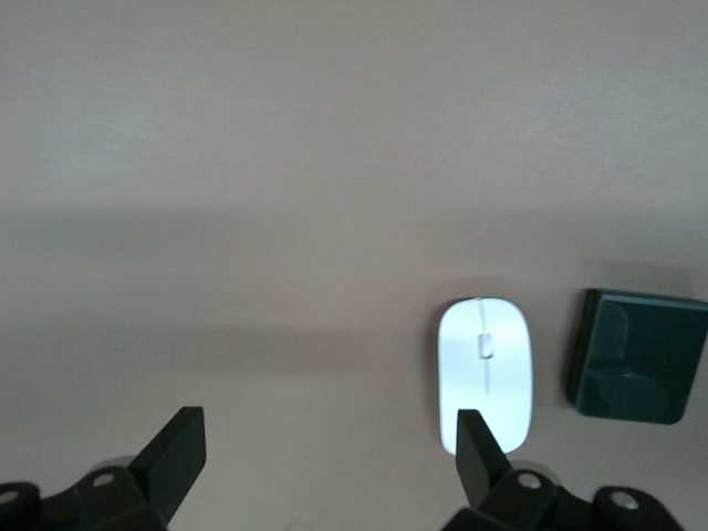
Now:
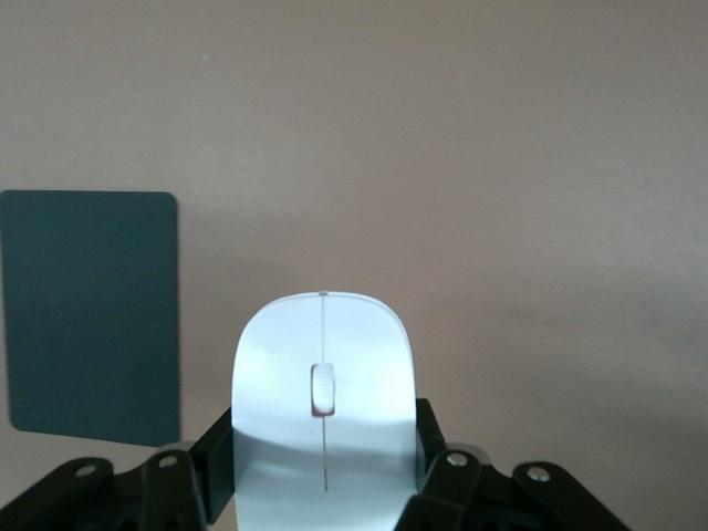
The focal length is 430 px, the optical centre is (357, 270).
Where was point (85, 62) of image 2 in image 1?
out of view
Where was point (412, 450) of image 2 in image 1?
moved
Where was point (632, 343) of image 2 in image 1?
[412, 126]
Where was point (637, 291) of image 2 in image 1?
[407, 63]
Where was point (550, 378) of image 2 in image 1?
[334, 185]
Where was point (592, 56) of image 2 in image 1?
out of view
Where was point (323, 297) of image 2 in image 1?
moved
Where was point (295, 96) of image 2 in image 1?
out of view
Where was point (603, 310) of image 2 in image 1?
[374, 93]
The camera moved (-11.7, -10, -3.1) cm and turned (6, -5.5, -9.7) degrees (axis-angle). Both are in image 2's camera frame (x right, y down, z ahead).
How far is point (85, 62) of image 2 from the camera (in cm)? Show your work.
Same point in image 1: out of view, so can't triangulate
Estimated depth ≈ 32.9 cm
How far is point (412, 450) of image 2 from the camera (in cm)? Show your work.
Same point in image 1: it moved, so can't triangulate
Estimated depth ≈ 12.9 cm
